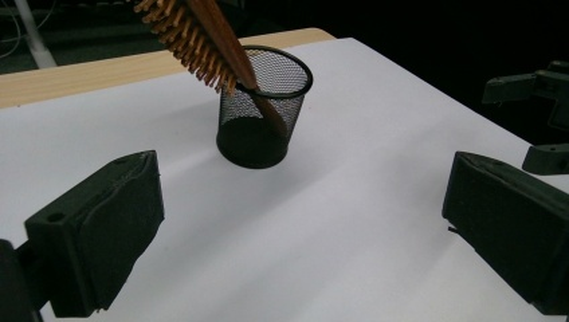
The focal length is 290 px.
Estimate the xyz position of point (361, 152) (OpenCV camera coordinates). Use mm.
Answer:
(100, -11, 377)

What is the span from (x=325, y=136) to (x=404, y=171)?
0.110 m

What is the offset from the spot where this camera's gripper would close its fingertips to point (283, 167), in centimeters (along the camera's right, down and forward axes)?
(-1.0, -0.1, 21.6)

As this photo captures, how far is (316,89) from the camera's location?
1.504 feet

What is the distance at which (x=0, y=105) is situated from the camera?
322 mm

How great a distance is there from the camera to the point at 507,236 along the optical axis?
0.235 feet

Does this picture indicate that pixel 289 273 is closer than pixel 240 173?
Yes

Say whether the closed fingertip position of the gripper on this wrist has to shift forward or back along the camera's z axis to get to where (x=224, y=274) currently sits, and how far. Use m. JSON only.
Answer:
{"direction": "forward", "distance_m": 0.120}

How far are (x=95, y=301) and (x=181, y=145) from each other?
0.267m

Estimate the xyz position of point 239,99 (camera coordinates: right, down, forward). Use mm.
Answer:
(-40, -54, 258)

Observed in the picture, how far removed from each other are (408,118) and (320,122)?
16.0 centimetres

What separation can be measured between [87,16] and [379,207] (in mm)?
1991

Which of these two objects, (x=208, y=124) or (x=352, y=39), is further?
(x=352, y=39)

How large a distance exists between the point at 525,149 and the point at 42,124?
67.0 cm

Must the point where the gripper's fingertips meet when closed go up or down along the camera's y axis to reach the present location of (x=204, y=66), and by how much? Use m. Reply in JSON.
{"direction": "up", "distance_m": 0.072}

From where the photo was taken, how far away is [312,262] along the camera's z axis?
0.843 ft

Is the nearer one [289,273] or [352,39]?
[289,273]

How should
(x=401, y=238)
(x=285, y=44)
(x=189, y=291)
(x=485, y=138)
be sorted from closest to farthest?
(x=189, y=291) < (x=401, y=238) < (x=485, y=138) < (x=285, y=44)

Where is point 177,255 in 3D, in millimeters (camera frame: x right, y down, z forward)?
(-86, 76, 235)

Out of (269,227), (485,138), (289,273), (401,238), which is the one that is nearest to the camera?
(289,273)

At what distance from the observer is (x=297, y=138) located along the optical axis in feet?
1.202

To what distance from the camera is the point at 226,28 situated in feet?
0.605

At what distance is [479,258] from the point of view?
30.2 centimetres

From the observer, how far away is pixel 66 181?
0.256 m

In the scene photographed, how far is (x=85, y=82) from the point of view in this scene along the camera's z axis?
37.6cm

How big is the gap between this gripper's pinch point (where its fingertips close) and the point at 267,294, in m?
0.154

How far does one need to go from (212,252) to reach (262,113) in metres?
0.128
